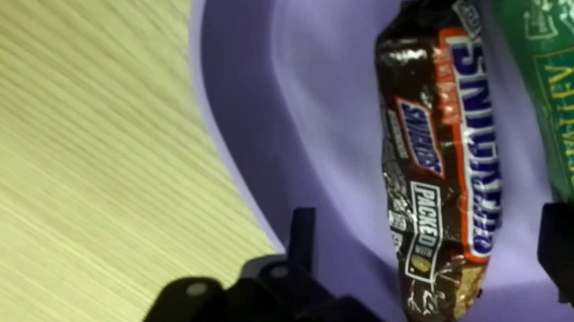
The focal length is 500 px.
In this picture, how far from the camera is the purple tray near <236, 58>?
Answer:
157 mm or so.
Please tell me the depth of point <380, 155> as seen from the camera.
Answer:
About 178 mm from the camera.
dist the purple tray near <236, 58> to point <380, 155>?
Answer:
About 61 mm apart.
